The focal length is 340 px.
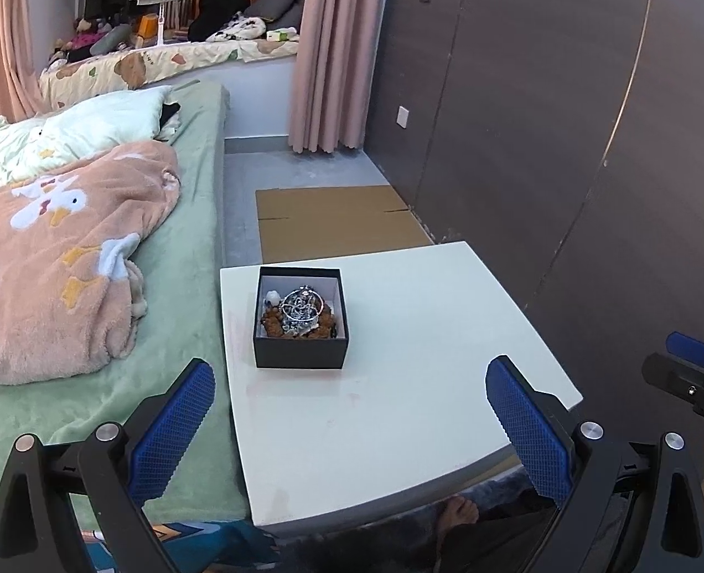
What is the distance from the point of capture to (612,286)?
63.3 centimetres

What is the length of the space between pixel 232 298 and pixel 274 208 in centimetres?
105.1

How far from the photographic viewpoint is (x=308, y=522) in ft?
1.031

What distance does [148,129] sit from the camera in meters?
0.719

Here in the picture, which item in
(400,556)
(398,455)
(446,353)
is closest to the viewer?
(398,455)

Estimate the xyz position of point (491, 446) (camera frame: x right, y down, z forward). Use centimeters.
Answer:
(16.5, 19.2, 34.7)

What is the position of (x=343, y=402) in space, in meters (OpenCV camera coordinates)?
(-0.010, 0.133, 0.377)

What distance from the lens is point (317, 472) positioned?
31.1cm

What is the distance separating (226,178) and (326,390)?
1.493 metres

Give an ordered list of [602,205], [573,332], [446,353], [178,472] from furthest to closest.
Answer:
1. [573,332]
2. [602,205]
3. [446,353]
4. [178,472]

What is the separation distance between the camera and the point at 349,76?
5.124 feet

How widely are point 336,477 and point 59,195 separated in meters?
0.630

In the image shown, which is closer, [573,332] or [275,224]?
[573,332]

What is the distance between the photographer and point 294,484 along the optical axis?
0.977 ft

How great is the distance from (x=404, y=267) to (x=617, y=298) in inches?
21.35

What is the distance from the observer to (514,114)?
0.841m

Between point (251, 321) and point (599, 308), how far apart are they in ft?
2.548

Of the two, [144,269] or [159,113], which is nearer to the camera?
[144,269]

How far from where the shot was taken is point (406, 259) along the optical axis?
0.578 meters

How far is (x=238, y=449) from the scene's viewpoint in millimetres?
320

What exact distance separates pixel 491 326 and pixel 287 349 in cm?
30.8

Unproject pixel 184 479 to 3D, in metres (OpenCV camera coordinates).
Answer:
(-0.169, 0.200, 0.276)

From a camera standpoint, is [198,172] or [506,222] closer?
[198,172]
